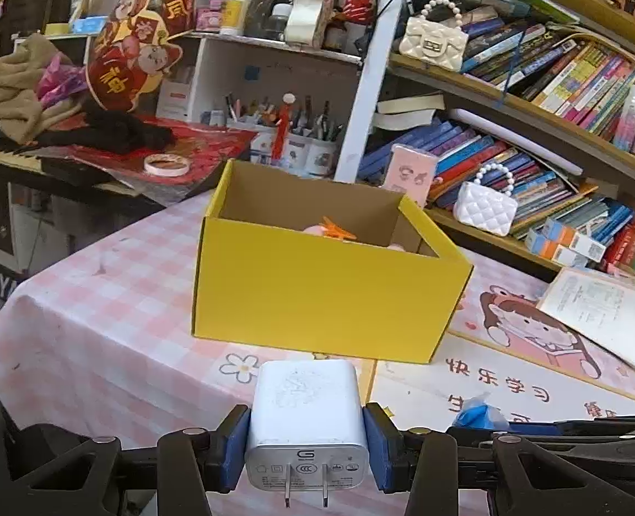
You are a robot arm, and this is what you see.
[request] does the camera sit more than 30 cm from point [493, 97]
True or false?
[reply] true
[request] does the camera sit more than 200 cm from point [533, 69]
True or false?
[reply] false
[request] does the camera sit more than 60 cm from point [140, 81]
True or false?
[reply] true
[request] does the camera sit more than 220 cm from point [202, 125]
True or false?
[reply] false
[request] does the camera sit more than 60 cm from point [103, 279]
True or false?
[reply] false
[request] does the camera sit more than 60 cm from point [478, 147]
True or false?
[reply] true
